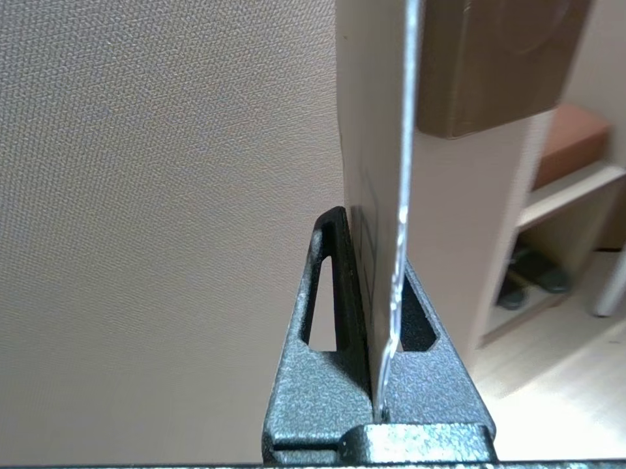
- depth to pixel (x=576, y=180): 85.1 centimetres
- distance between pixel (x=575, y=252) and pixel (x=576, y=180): 27.5 centimetres
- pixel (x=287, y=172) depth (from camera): 19.3 centimetres
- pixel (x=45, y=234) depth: 16.3 centimetres
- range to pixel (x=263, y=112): 17.1 centimetres
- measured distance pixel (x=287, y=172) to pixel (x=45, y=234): 10.1 centimetres
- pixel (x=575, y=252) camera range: 104.5 centimetres
